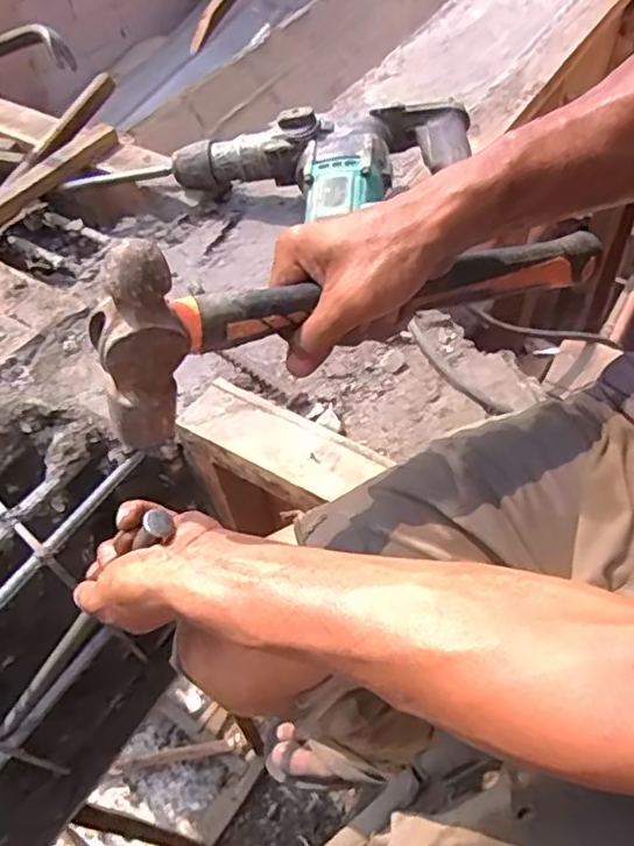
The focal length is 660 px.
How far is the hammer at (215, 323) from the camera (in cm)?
41.3
